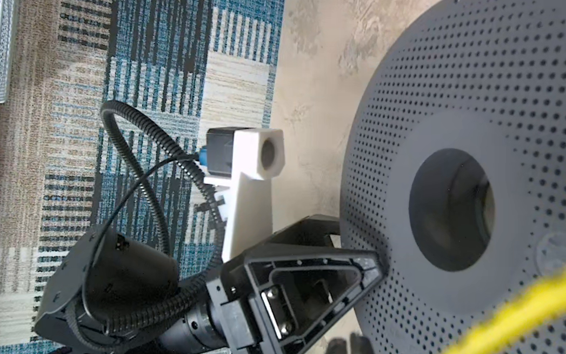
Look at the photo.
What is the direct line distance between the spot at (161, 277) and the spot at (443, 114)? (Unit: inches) 8.5 inches
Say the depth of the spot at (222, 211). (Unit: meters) 0.276 meters
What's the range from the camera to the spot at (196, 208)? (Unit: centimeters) 70.2 centimeters
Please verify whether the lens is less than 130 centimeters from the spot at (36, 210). yes
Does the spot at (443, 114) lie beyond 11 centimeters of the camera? yes
